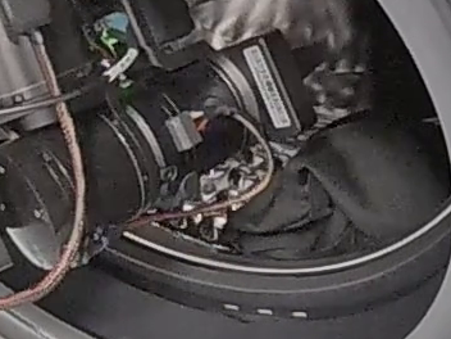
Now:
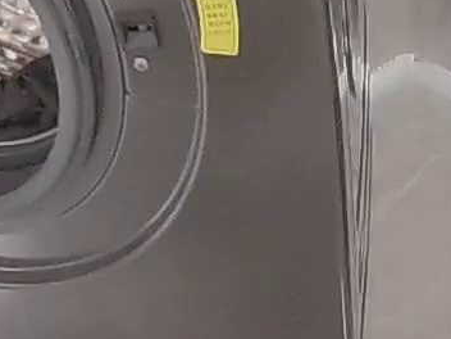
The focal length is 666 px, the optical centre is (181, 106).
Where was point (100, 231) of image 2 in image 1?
out of view
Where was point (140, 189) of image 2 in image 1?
out of view
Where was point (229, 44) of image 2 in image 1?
out of view
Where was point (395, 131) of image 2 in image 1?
out of view
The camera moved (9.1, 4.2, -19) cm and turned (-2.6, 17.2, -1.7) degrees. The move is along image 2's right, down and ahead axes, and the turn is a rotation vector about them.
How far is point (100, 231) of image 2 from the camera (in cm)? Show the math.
Match in image 1: out of view, so can't triangulate
Depth by eye ≈ 46.5 cm
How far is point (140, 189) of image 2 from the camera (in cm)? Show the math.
Match in image 1: out of view, so can't triangulate
Depth by eye ≈ 42.6 cm
